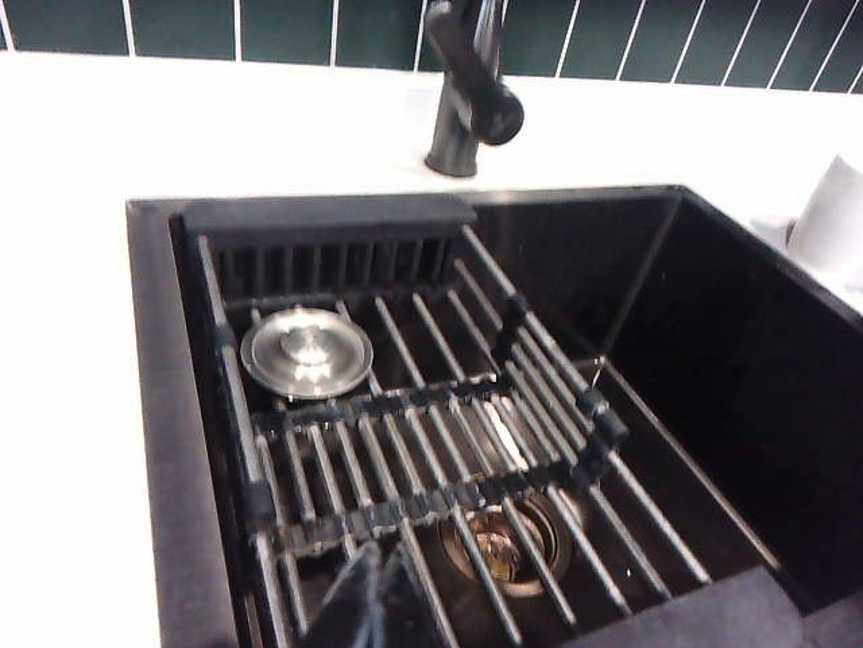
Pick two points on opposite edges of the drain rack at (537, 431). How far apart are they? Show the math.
True size ≈ 19.7 cm
Edge pixels: (240, 461), (600, 395)
Size in pixels = √((600 − 240)² + (461 − 395)²) = 366 px
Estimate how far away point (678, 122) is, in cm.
71.1
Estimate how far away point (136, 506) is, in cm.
24.3
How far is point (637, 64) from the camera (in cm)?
64.7
